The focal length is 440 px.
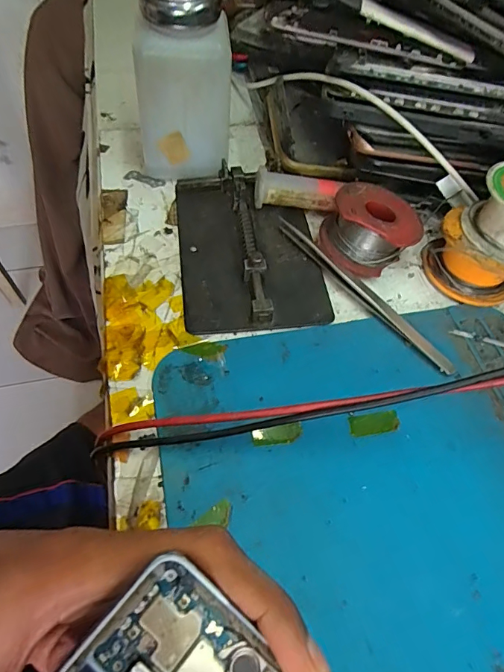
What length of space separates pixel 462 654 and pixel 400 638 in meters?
0.022

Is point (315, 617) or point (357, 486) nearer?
point (315, 617)

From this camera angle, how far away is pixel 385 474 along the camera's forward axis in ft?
0.628

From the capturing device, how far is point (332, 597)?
0.166m

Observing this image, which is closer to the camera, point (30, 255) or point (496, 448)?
point (496, 448)

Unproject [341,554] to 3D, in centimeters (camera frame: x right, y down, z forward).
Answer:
(3.6, 8.7, 17.4)

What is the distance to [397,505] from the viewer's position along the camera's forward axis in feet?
0.606

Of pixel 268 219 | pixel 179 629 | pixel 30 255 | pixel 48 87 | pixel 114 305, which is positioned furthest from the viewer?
pixel 30 255

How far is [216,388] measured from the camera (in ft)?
0.681

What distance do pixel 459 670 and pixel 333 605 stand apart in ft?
0.158

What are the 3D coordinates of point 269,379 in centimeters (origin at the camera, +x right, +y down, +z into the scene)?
(0.9, 2.1, 21.4)

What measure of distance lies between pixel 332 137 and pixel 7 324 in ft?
5.039

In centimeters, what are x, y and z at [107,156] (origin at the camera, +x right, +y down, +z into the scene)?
(-9.8, -12.2, 29.7)

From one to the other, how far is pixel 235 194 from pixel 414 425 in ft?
0.552

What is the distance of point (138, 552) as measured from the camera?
0.401ft

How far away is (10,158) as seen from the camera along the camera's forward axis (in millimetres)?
1354

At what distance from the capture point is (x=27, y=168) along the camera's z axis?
1.398 m

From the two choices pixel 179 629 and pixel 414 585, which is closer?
pixel 179 629

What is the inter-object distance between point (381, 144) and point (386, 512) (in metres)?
0.207

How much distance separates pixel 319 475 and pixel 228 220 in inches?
6.27

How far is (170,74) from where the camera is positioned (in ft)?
0.747

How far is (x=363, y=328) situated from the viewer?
0.232m

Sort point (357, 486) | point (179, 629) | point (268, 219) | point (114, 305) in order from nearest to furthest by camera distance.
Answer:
1. point (179, 629)
2. point (357, 486)
3. point (114, 305)
4. point (268, 219)
